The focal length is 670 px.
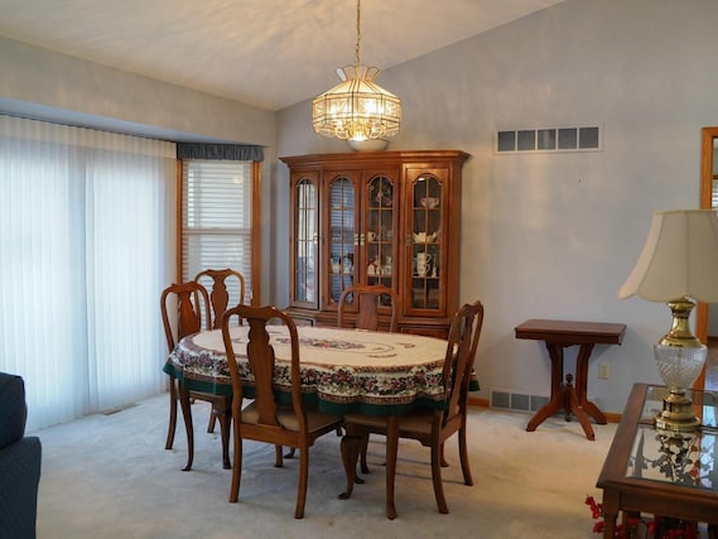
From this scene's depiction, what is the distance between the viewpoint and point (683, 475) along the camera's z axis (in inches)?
74.1

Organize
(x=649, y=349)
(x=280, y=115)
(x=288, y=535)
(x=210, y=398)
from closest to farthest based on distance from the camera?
(x=288, y=535) → (x=210, y=398) → (x=649, y=349) → (x=280, y=115)

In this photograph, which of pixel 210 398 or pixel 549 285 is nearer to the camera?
pixel 210 398

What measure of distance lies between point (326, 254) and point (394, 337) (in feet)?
5.06

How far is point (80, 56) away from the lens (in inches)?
162

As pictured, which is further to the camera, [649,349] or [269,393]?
[649,349]

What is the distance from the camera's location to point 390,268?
16.7 feet

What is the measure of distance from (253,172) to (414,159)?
5.05 feet

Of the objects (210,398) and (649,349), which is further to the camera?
(649,349)

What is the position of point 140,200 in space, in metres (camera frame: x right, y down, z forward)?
(-1.68, -0.54, 5.23)

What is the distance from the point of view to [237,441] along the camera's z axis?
3.32m

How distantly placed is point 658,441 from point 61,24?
11.6 feet

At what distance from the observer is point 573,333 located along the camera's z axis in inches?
170

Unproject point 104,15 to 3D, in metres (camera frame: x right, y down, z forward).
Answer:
(-1.37, -1.36, 3.65)

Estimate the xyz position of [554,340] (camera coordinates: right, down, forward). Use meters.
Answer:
(1.29, 0.46, 4.39)

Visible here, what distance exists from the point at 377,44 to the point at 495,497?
10.5 ft

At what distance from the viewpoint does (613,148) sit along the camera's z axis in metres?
4.64

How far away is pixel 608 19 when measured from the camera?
15.1 feet

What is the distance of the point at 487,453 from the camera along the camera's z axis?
158 inches

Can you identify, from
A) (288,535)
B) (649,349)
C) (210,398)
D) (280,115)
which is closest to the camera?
(288,535)

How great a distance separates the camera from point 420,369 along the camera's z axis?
3.12 meters

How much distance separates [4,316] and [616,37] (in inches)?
175

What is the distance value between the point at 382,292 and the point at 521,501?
1.51m
